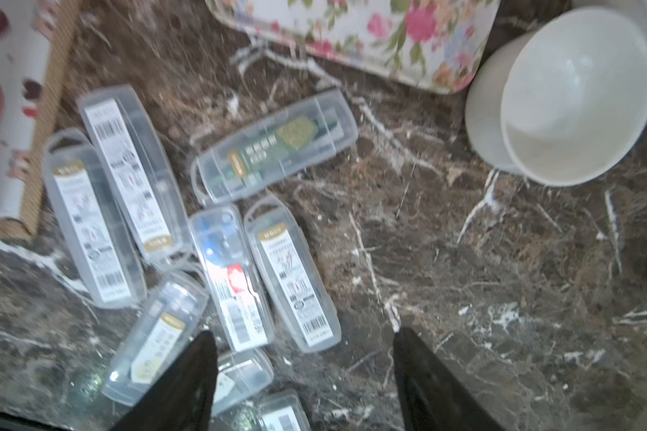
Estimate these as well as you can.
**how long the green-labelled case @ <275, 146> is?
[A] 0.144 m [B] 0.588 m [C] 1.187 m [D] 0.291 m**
A

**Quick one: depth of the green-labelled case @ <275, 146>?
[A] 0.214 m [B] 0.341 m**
A

